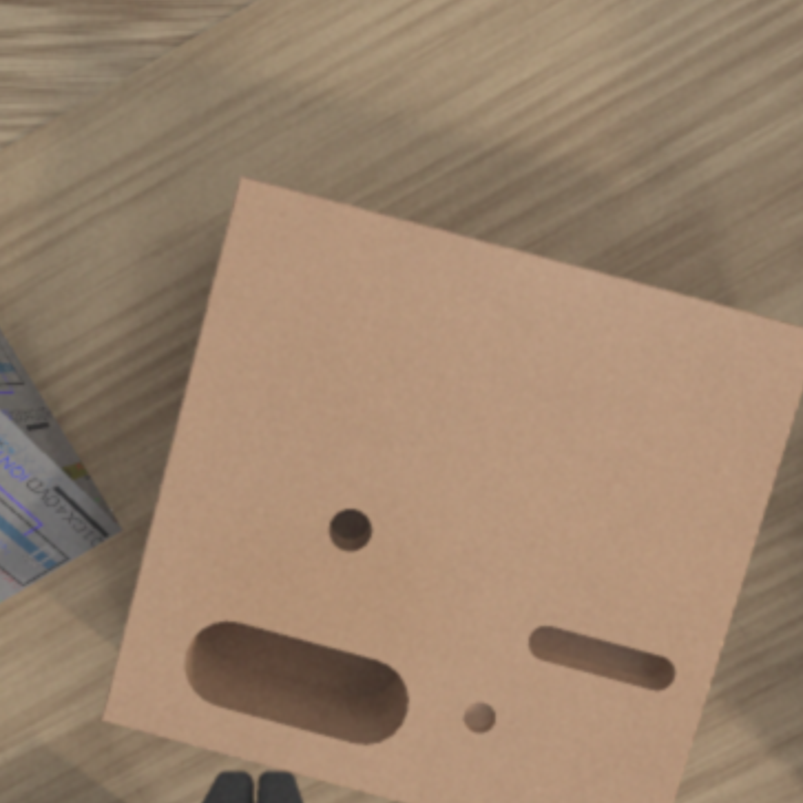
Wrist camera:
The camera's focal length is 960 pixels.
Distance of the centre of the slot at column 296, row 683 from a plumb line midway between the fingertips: 4 millimeters
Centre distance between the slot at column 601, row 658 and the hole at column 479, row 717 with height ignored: 28 millimeters
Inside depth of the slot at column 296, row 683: 31 millimeters
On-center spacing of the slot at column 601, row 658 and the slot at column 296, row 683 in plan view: 64 millimeters
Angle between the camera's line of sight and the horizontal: 86°
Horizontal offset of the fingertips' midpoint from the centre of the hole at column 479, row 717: 42 millimeters
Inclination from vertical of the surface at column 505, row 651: 90°
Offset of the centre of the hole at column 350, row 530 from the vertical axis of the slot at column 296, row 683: 35 millimeters
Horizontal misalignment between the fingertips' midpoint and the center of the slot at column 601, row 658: 66 millimeters
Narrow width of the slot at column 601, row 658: 8 millimeters
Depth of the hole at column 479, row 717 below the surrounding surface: 3 millimeters
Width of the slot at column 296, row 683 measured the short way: 19 millimeters
